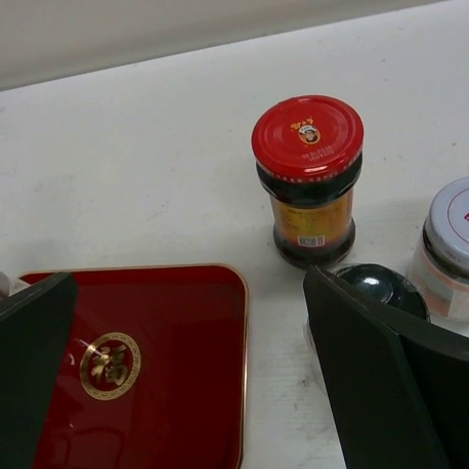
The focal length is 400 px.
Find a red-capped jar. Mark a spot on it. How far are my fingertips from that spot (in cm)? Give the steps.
Where the fingertips would meet: at (188, 279), depth ≈ 14.9 cm
Red-capped jar: at (306, 140), depth ≈ 23.9 cm
Forward = object depth − fingertip depth = 23.9 − 14.9 = 9.0 cm
Right of the fingertips ≈ 6.7 cm
Down from the fingertips ≈ -7.0 cm
Straight-line distance = √(forward² + right² + down²) = √(9.0² + 6.7² + (-7.0)²) = 13.2 cm
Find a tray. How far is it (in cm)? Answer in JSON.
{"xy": [150, 392], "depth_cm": 31.6}
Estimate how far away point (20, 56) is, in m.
0.623
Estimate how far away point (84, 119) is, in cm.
53.2
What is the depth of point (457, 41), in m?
0.431
